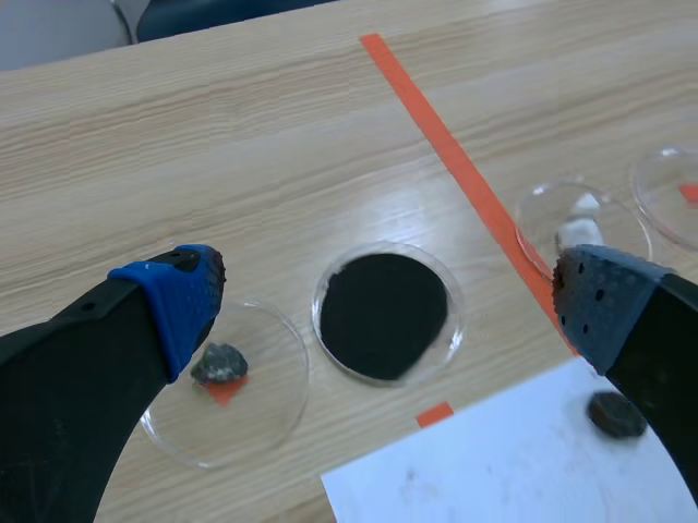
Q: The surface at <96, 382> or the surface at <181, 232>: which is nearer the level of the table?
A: The surface at <181, 232> is lower.
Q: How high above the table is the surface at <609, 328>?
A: Its height is 159 mm.
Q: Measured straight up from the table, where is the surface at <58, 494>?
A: It's 169 mm up.
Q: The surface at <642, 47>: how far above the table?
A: It's 0 mm up.
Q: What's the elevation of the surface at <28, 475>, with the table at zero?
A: Its height is 176 mm.
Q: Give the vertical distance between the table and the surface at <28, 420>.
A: Its height is 180 mm.
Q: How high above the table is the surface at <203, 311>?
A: It's 147 mm up.
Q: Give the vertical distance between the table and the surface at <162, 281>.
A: Its height is 166 mm.
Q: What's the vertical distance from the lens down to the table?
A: It's 242 mm up.
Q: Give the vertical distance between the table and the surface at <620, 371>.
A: It's 155 mm up.
